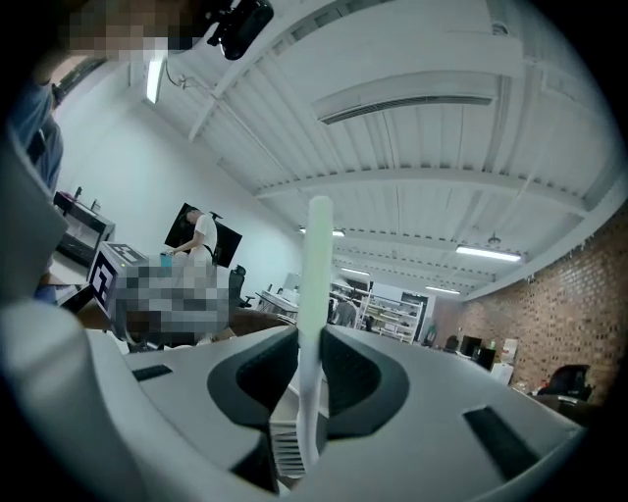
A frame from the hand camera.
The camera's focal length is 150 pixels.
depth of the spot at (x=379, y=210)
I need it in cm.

244 cm

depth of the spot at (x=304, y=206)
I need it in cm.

318 cm

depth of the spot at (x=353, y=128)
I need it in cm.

130 cm

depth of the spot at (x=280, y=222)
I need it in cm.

387 cm

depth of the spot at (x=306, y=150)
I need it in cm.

178 cm

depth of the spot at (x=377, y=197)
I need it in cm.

217 cm

